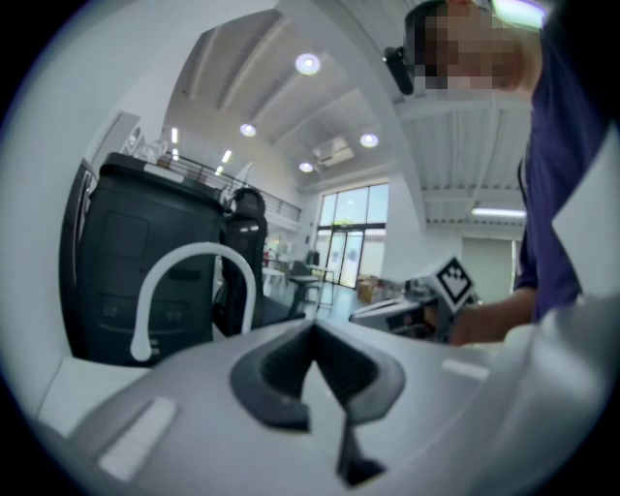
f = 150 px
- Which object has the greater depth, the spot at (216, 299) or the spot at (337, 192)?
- The spot at (337, 192).
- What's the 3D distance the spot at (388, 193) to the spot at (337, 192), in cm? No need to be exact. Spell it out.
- Two hundred forty-one centimetres.
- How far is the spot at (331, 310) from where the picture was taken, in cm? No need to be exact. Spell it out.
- Two hundred seventy-one centimetres.
